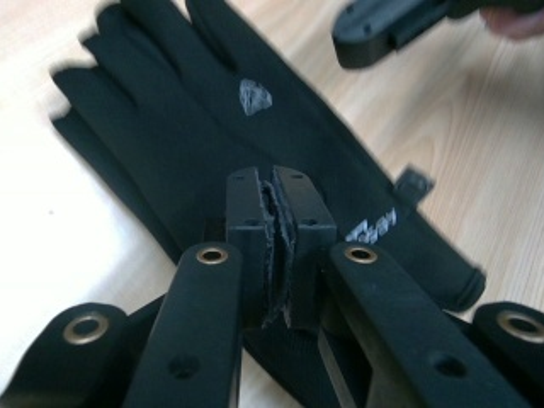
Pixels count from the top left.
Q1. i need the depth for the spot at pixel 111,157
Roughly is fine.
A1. Estimated at 0.16 m.

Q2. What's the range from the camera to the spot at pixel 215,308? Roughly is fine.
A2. Its depth is about 0.06 m.

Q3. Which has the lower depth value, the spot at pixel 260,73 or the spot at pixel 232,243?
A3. I'd say the spot at pixel 232,243.

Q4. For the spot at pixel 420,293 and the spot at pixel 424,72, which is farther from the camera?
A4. The spot at pixel 424,72.

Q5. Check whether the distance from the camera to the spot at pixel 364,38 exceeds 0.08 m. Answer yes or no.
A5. yes

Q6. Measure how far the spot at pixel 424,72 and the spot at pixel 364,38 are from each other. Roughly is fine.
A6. roughly 0.13 m

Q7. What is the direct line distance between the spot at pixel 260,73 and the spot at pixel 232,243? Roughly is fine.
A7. Around 0.13 m.

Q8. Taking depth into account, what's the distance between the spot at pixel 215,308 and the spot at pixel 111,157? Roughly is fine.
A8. roughly 0.12 m

